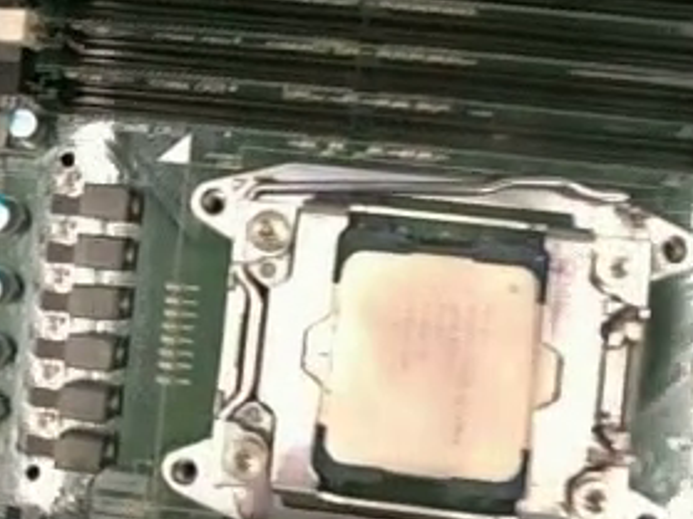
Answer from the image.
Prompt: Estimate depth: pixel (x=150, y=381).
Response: ~8.1 in.

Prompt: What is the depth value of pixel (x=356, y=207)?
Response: ~8.0 in.

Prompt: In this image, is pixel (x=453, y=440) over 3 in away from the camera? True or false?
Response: True.

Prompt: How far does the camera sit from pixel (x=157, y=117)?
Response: ~8.1 in.

